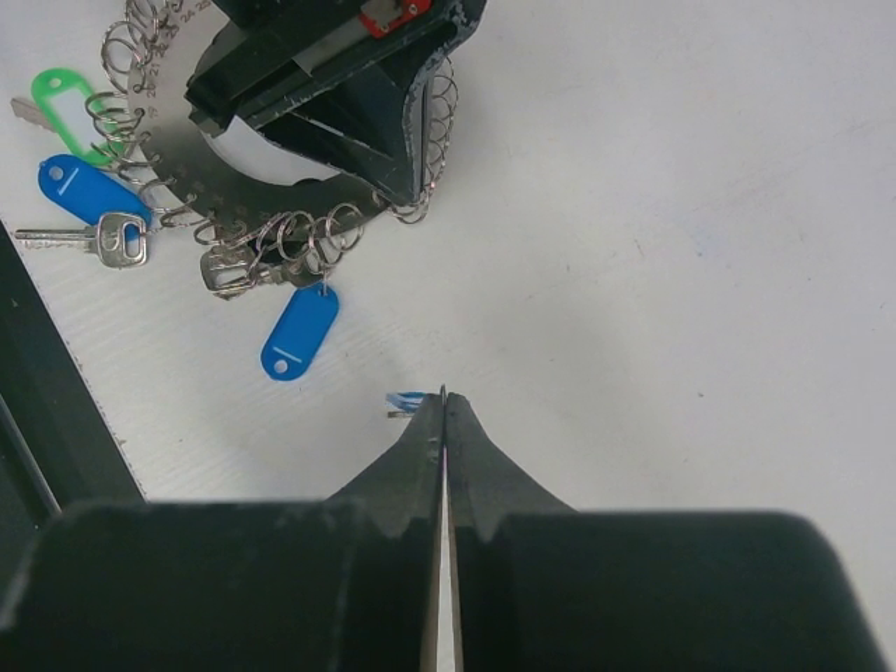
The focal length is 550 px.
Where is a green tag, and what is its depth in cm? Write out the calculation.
Pixel: (60, 91)
Endpoints: (45, 71), (109, 160)
Span in the image = sqrt((109 - 45)^2 + (160 - 71)^2) = 110 px
True span: about 4.8 cm
Distance from the camera = focal length * true span / span in the image = 550 * 4.8 / 110 = 24.0 cm
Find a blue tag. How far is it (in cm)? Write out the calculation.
Pixel: (294, 343)
Endpoints: (274, 379), (323, 290)
Span in the image = sqrt((323 - 274)^2 + (379 - 290)^2) = 102 px
True span: about 4.6 cm
Distance from the camera = focal length * true span / span in the image = 550 * 4.6 / 102 = 24.8 cm
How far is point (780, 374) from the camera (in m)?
0.300
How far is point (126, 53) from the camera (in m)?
0.249
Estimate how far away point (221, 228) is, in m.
0.244
